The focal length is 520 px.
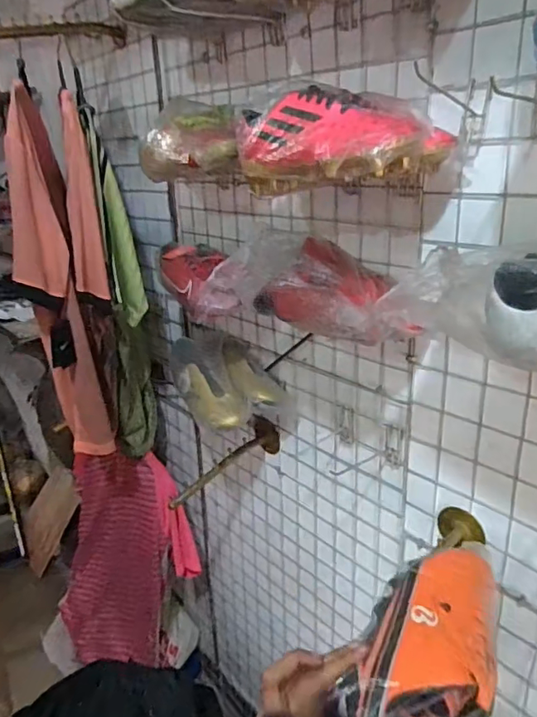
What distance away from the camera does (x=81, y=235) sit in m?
0.959

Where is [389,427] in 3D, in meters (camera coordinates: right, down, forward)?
(0.191, 0.109, 0.825)

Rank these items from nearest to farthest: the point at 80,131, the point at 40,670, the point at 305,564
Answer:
the point at 80,131
the point at 305,564
the point at 40,670

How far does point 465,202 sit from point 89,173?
656mm

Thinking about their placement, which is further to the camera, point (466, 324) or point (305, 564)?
point (305, 564)

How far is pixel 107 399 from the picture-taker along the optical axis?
1127 mm

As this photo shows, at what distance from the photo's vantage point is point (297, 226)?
2.830 feet

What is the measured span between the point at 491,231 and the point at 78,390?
0.796m

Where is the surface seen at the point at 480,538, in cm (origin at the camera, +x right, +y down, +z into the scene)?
(30.5, 25.9, 75.7)

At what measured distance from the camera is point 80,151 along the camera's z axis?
92.7 cm

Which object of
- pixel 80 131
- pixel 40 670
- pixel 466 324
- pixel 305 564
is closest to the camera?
pixel 466 324

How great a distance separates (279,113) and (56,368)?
0.656m

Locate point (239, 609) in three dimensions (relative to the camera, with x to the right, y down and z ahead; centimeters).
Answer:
(-7.6, 66.7, 139.6)

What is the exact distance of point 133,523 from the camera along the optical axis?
1477mm

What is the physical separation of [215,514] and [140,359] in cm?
44.1

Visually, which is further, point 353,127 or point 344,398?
point 344,398

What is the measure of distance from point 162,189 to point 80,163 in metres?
0.315

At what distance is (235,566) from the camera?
134.5 cm

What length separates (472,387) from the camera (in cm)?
70.3

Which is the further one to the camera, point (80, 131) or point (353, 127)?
point (80, 131)

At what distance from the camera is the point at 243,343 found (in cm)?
104.3

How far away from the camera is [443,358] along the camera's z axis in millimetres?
726

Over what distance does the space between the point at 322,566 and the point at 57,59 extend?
1152 millimetres
